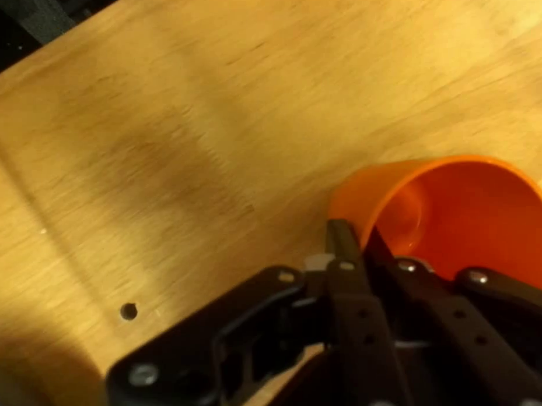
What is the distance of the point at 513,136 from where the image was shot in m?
0.242

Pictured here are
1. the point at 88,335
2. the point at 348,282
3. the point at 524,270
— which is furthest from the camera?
the point at 88,335

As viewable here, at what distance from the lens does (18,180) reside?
0.239 meters

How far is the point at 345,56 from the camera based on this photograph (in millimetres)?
244

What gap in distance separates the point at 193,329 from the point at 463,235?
0.525 ft

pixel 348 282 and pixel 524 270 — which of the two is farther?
pixel 524 270

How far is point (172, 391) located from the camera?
83mm

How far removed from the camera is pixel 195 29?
24.5cm

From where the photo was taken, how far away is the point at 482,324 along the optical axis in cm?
9.3

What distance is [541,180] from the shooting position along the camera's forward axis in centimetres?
24.1

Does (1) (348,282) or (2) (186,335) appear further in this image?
(1) (348,282)

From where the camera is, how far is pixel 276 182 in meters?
0.240

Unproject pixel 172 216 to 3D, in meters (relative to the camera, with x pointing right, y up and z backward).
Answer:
(-0.054, -0.008, -0.238)

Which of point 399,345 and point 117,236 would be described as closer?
point 399,345

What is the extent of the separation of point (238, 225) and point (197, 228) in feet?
0.076

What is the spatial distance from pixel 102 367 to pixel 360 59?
0.732 ft

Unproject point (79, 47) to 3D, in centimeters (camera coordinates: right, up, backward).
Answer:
(-10.9, 8.8, -24.4)

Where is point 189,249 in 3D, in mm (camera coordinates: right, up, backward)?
(-45, -26, -237)

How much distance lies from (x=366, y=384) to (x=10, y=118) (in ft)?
0.808

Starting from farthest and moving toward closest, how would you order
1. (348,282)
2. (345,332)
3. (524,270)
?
(524,270) > (348,282) > (345,332)

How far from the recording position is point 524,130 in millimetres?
242

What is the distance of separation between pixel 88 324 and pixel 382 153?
0.188m

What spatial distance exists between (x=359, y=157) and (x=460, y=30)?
9.5 centimetres
